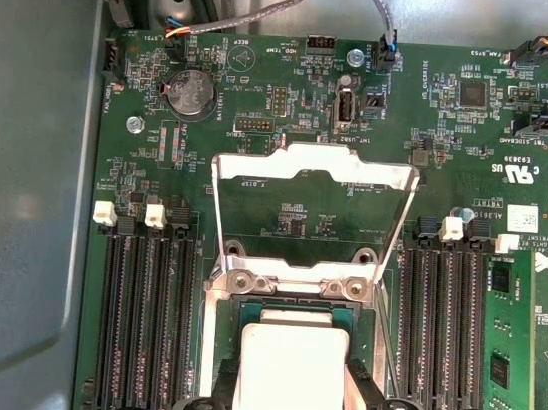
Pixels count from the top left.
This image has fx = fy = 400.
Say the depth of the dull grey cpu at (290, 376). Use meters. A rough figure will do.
0.15 m
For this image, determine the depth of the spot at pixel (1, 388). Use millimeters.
123 mm
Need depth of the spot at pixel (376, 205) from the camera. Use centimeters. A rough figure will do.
17 cm
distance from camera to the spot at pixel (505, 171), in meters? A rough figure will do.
0.17 m
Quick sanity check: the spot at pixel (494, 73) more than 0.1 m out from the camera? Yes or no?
yes
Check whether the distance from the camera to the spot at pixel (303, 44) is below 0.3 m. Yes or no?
yes
